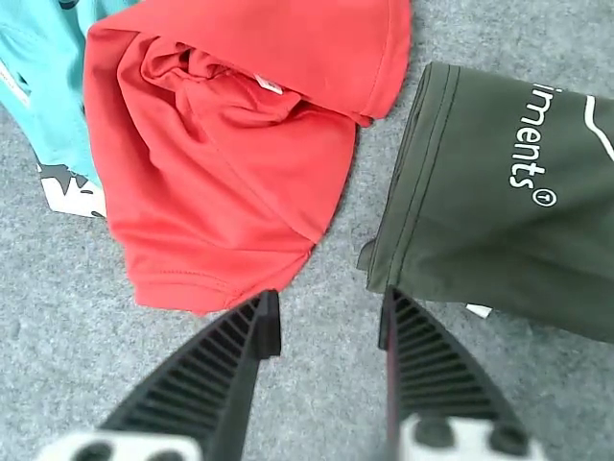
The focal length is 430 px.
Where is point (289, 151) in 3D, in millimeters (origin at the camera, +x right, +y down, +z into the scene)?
(-9, -46, 246)

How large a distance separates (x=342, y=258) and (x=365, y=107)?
97mm

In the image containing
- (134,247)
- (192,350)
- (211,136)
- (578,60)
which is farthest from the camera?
(578,60)

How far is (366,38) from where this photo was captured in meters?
0.244

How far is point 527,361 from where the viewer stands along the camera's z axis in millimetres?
267

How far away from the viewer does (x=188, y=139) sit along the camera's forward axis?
0.228m

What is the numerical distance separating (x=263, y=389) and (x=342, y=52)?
0.692 feet

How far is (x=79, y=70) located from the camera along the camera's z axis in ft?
0.785

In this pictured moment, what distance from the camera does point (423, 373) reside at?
94mm

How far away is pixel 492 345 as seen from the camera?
0.886ft

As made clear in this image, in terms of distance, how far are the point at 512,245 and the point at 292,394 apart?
0.163 m

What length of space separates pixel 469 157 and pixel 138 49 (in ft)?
0.645

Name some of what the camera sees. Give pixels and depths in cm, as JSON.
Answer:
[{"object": "green shirt", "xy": [499, 220], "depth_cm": 25.8}, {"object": "red shirt", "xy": [221, 173], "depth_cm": 23.4}]

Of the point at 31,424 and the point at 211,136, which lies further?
the point at 31,424

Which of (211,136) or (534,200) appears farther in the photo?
(534,200)

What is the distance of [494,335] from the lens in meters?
0.271

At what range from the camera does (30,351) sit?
0.300 metres

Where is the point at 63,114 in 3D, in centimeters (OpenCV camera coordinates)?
(-13.6, -6.5, 24.4)
